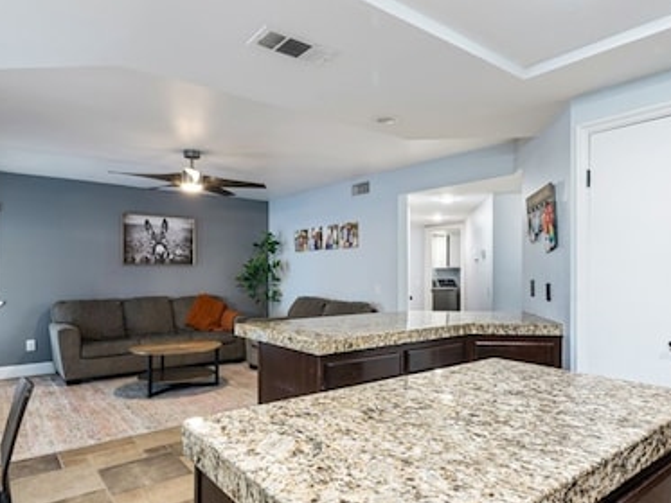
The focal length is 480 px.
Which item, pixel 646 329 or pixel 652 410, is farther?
pixel 646 329

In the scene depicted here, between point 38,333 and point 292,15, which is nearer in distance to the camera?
point 292,15

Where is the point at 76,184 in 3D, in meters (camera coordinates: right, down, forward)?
(-3.10, -0.80, 6.23)

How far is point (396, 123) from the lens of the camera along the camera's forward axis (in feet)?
10.4

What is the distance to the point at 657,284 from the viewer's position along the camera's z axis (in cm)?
225

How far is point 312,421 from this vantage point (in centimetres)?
105

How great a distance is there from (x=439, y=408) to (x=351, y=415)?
213 mm

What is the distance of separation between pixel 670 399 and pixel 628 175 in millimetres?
1608

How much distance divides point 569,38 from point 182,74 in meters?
1.80

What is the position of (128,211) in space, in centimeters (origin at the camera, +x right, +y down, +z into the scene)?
(-263, -51, 657)

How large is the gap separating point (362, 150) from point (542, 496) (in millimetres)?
4115

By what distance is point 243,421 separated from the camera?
1.05 meters

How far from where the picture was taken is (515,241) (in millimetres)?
6723

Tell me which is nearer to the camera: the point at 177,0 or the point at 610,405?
the point at 610,405

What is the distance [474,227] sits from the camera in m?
8.38

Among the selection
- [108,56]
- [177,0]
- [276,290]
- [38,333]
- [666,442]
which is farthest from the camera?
[276,290]

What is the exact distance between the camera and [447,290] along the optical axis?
9.59 meters

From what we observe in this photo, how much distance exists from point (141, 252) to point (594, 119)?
18.8 ft

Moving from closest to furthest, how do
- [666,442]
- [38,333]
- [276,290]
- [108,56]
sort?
[666,442], [108,56], [38,333], [276,290]

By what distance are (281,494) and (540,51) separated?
88.2 inches

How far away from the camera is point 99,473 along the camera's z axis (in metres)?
3.06

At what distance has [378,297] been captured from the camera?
18.2ft

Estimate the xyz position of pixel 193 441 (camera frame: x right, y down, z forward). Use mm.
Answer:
(-279, 383, 988)
